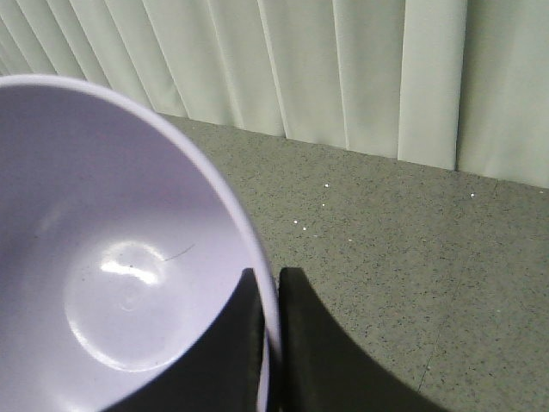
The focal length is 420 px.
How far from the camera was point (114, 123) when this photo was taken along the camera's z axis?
13.2 cm

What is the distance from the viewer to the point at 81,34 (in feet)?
3.195

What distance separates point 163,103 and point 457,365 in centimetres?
81.5

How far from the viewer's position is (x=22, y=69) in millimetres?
1194

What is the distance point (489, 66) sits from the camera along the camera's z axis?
22.47 inches

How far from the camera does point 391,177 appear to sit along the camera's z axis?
701 mm

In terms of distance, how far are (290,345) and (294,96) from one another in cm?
71.5

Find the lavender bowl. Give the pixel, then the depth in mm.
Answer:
(103,284), 171 mm

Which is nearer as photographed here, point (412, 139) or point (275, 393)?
point (275, 393)

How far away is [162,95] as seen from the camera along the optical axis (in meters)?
0.979

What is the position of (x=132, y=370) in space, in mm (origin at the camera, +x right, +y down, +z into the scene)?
(-54, 63, 166)

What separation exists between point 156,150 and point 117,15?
2.802ft

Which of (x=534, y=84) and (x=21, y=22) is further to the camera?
(x=21, y=22)

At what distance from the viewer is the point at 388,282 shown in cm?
55.7

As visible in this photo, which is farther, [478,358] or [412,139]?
[412,139]

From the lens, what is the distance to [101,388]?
0.162 m

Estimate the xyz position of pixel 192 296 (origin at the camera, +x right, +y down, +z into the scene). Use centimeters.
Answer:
(-3.2, 3.5, 16.5)

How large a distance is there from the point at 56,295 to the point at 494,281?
20.01 inches
